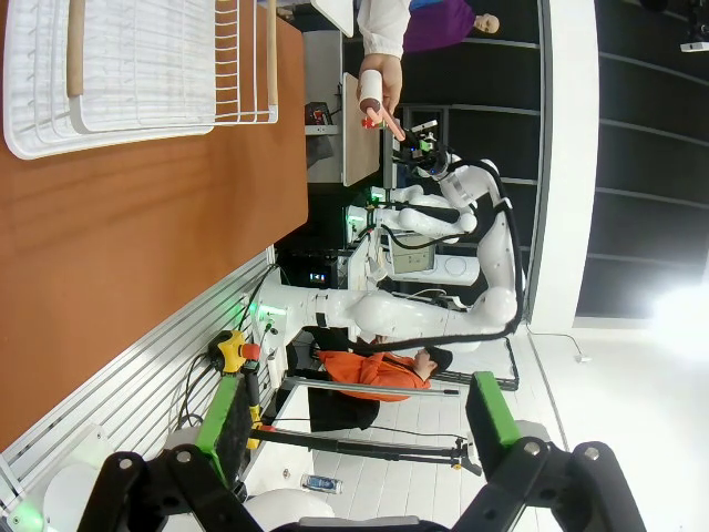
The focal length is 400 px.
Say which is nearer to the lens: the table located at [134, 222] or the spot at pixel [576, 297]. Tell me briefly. Looks like the table located at [134, 222].
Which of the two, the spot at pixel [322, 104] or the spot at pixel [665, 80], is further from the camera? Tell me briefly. The more distant is the spot at pixel [665, 80].
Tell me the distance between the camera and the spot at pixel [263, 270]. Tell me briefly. Approximately 3.8 feet.
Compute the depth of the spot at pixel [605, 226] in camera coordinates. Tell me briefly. Around 12.8 feet.
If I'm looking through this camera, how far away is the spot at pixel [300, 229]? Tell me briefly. The camera is 7.3 feet from the spot at pixel [300, 229].
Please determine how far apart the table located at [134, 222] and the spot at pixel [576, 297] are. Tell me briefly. Close to 15.4 feet.
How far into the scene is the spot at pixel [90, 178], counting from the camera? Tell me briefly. About 1.3 feet from the camera.
